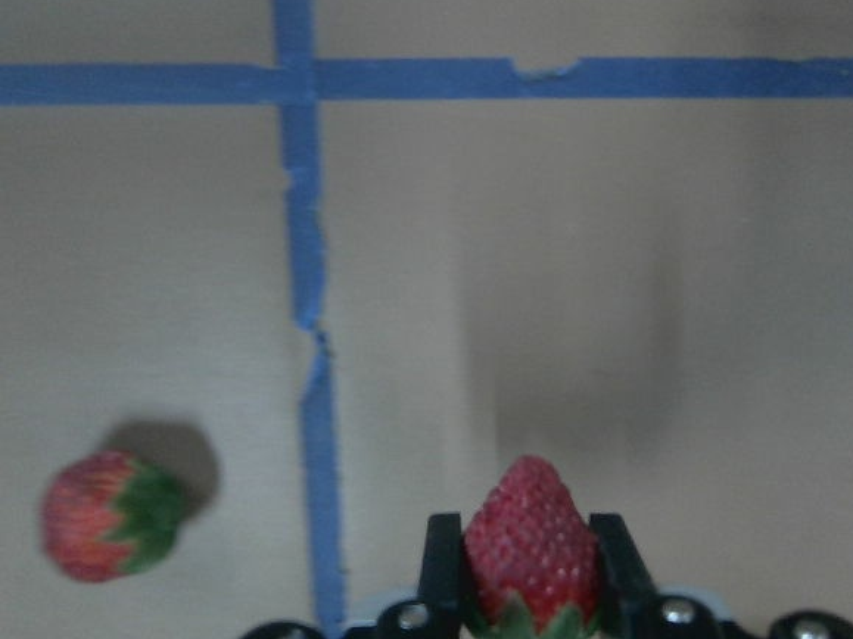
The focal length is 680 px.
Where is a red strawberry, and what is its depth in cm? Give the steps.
Position in the image: (528, 541)
Opposite edges: (467, 554), (596, 551)
Size in pixels = √((596 − 467)² + (554 − 551)²) = 129 px
True size ≈ 2.5 cm
Depth = focal length × true size / size in pixels = 680 × 2.5 / 129 = 13.2 cm
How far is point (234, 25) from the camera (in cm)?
17.0
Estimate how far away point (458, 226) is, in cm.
17.9
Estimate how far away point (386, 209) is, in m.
0.178
